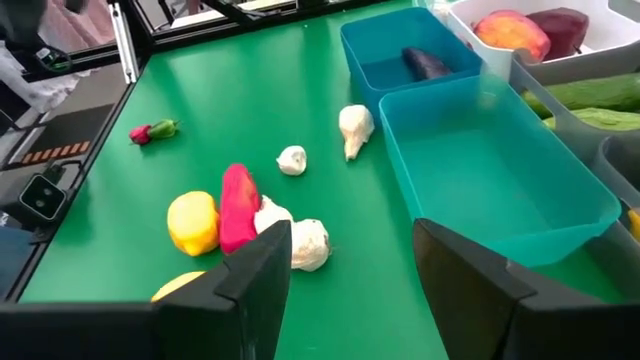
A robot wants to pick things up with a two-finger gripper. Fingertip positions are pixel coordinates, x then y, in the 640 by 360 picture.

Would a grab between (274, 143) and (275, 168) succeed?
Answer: No

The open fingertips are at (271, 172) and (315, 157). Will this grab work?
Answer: Yes

